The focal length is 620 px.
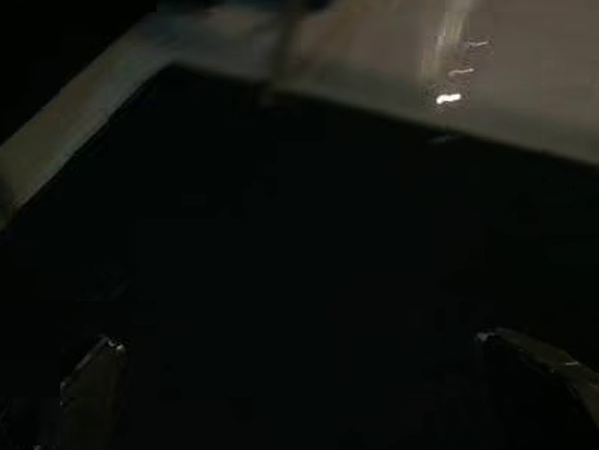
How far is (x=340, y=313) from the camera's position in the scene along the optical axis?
0.925 metres

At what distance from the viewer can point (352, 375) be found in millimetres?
860

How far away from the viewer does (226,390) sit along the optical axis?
84.9 centimetres

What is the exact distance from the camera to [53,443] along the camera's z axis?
73mm

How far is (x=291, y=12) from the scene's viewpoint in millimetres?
1141

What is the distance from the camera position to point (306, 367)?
86.8 centimetres

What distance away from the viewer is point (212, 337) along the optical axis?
0.903 meters

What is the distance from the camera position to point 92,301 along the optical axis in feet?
3.110
